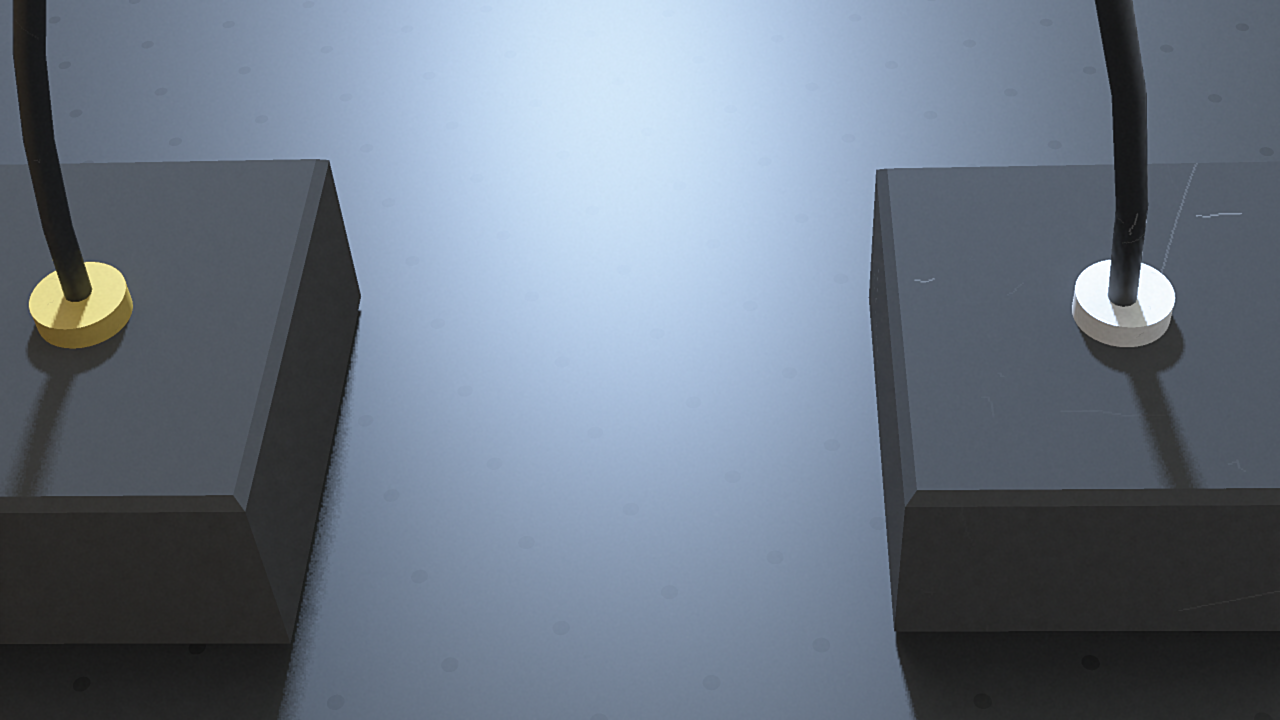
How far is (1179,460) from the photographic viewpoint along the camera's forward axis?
0.970 feet

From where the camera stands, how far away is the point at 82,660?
32.8 centimetres

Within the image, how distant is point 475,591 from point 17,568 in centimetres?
8.2

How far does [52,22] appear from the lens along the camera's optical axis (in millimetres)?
469

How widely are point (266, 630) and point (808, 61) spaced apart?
0.666 ft

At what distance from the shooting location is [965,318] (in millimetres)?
321

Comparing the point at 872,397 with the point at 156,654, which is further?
the point at 872,397

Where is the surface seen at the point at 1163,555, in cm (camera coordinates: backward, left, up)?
(-30.2, -8.9, -3.3)

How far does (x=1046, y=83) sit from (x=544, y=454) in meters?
0.163

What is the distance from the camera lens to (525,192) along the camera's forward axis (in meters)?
0.412

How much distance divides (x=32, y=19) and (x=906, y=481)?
0.162 m

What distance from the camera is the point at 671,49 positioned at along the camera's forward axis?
447mm

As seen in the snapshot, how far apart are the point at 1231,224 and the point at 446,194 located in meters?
0.176

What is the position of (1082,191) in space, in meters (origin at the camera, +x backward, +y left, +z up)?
(-0.343, -0.086, 0.033)

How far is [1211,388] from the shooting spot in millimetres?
306

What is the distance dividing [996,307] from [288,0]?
0.765 ft

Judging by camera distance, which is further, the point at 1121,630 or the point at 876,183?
the point at 876,183

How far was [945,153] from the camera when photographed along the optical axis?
414mm

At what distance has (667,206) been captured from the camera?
1.333ft

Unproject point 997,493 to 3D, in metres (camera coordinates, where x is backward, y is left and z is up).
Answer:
(-0.294, -0.059, -0.022)

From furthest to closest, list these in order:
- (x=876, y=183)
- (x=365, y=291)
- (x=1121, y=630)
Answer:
(x=365, y=291) > (x=876, y=183) > (x=1121, y=630)

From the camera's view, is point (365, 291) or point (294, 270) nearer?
point (294, 270)

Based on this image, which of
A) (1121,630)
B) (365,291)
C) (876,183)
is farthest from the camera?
(365,291)
